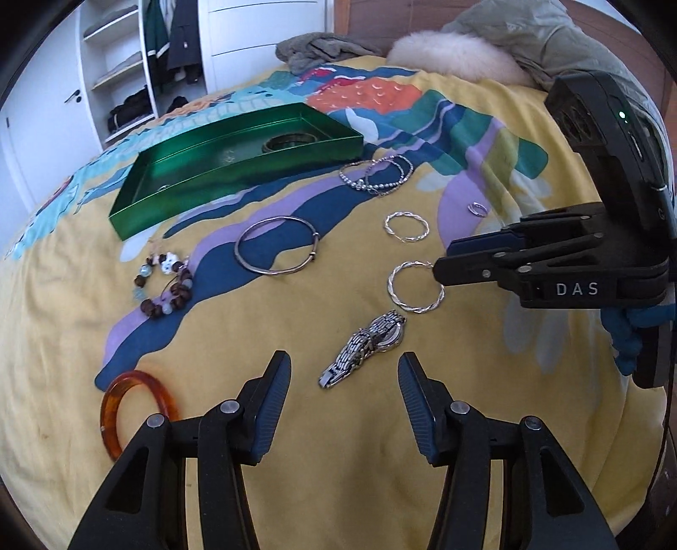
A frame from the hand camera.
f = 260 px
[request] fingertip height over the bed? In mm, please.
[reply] 17 mm
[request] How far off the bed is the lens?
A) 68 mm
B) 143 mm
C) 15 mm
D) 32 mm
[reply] B
